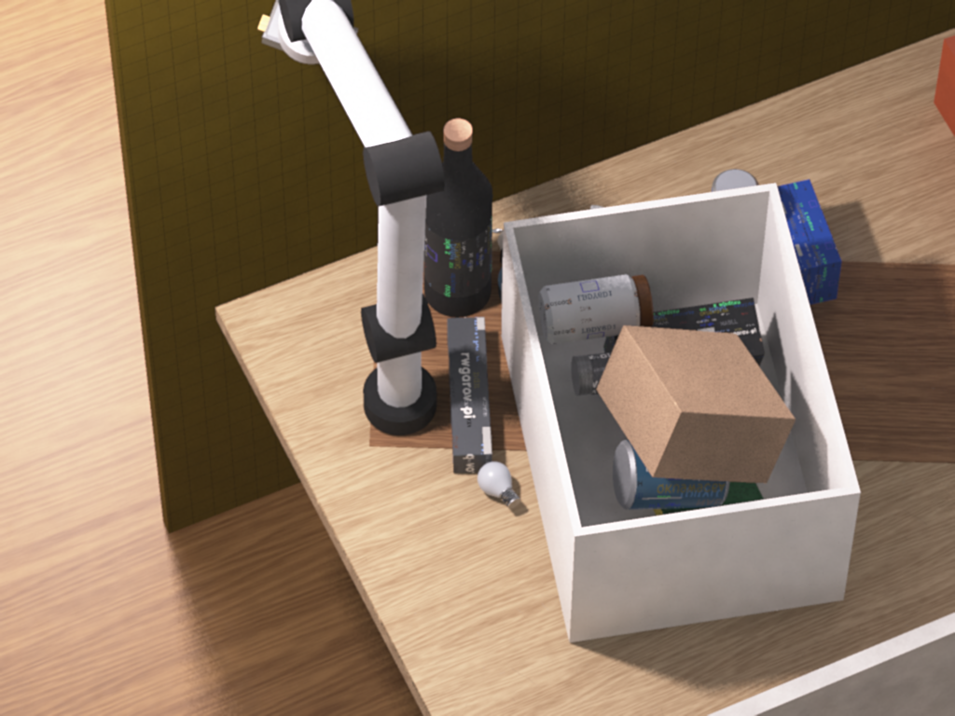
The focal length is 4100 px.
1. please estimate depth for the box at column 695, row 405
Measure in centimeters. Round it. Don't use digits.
four hundred twenty-four centimetres
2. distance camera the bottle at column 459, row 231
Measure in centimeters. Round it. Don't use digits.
four hundred forty-seven centimetres
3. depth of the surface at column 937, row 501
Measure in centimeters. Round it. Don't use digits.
four hundred forty-eight centimetres
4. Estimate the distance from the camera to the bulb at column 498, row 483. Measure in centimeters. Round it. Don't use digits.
four hundred forty-five centimetres
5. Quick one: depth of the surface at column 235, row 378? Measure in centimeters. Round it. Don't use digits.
five hundred twenty-one centimetres
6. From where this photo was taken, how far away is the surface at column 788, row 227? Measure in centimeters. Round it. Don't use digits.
four hundred fifty-nine centimetres
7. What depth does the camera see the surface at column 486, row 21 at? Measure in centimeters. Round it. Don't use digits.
four hundred eighty-four centimetres
